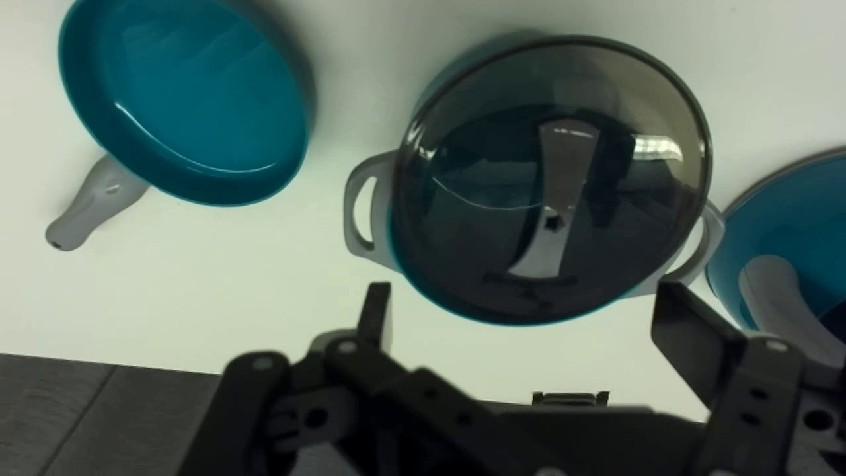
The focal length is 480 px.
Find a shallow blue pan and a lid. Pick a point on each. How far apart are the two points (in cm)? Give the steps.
Shallow blue pan: pixel (186, 77), depth ≈ 24.5 cm
Lid: pixel (553, 157), depth ≈ 16.9 cm
Offset across the image ≈ 17.4 cm
Depth offset = 24.5 - 16.9 = 7.6 cm
Straight-line distance = √(offset across the image² + depth offset²) = √(17.4² + 7.6²) = 19.0 cm
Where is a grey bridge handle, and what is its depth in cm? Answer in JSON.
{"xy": [377, 167], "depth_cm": 17.8}
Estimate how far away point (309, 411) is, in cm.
11.3
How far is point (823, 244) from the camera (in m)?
0.235
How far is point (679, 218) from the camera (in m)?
0.179
